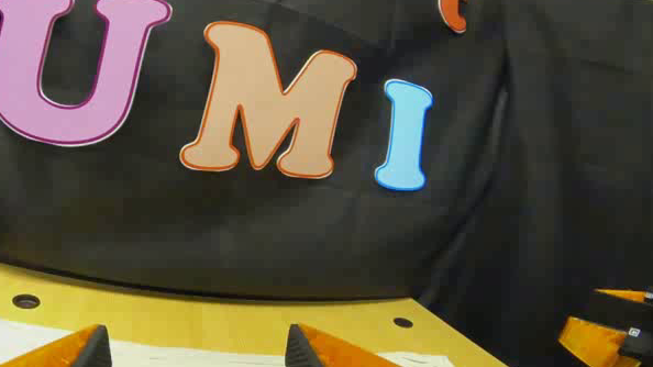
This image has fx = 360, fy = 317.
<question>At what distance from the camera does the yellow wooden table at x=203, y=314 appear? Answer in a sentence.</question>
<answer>The yellow wooden table at x=203, y=314 lies at roughly 55.3 centimeters from the camera.</answer>
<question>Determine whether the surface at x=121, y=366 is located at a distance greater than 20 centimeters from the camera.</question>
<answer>Yes</answer>
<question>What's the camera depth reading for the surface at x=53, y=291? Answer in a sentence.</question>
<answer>The distance between the lens and the surface at x=53, y=291 is 43.6 centimeters.</answer>
